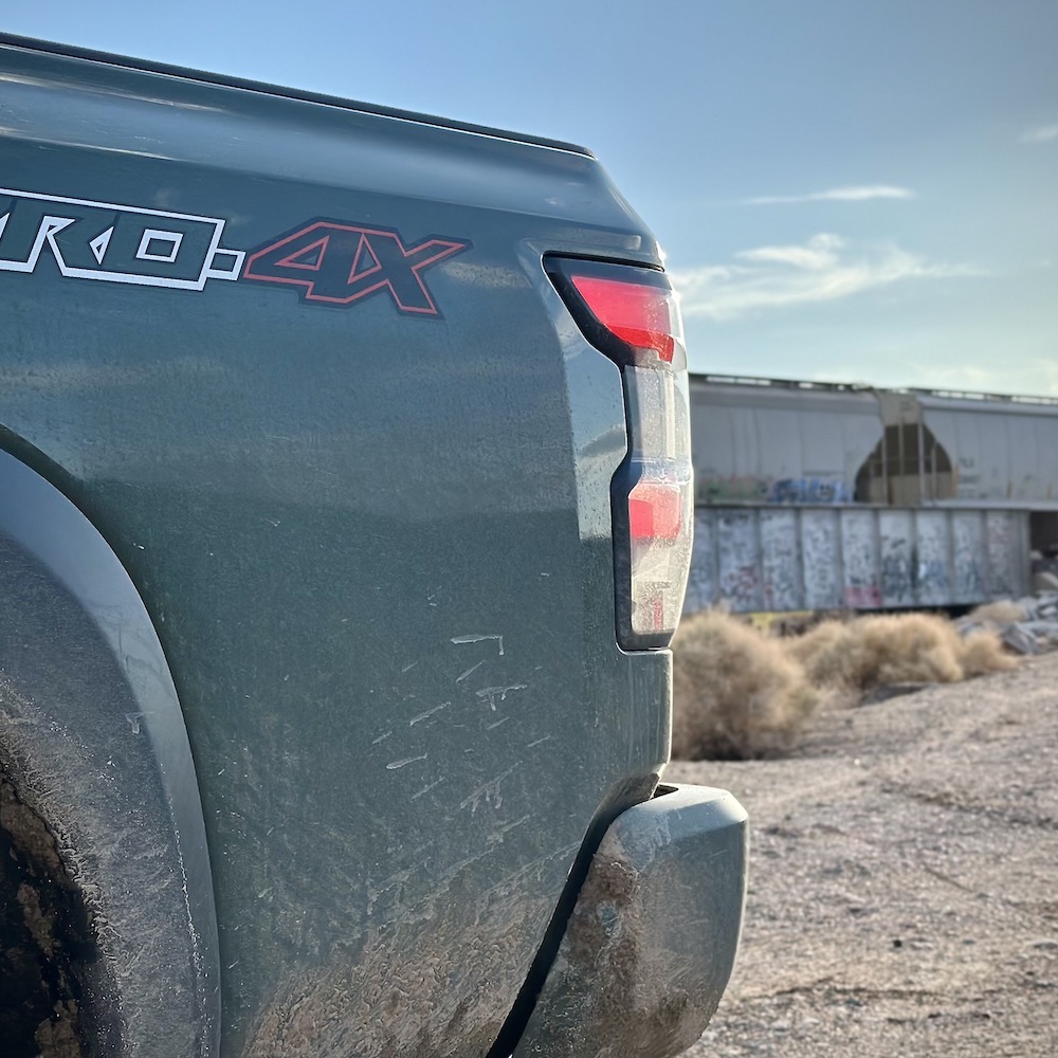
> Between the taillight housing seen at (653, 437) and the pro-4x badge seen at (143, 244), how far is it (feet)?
That's roughly 1.8ft.
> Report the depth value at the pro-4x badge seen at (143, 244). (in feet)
Approximately 4.9ft.
